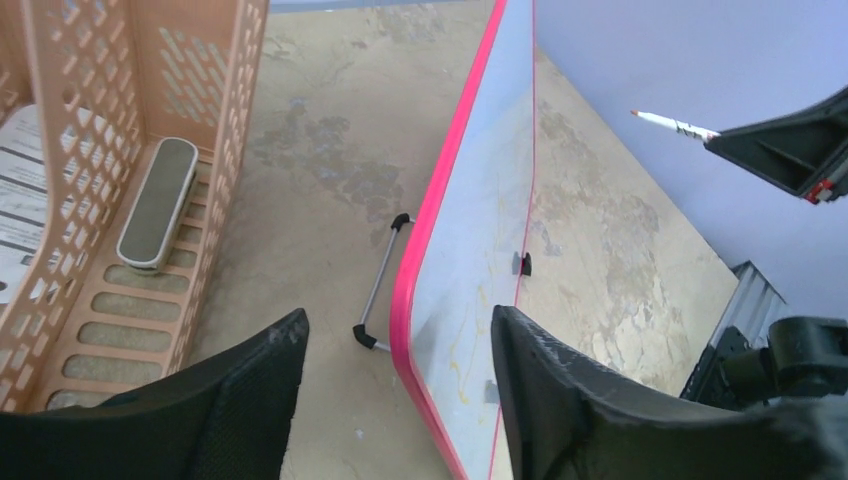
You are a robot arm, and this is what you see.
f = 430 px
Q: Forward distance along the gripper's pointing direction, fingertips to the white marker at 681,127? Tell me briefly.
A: I'd say 10.4 in.
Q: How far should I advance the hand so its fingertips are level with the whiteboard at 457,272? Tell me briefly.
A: 1.5 in.
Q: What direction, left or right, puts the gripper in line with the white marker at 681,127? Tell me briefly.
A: Right, that's it.
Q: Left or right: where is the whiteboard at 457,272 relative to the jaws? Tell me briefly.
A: Hmm, right.
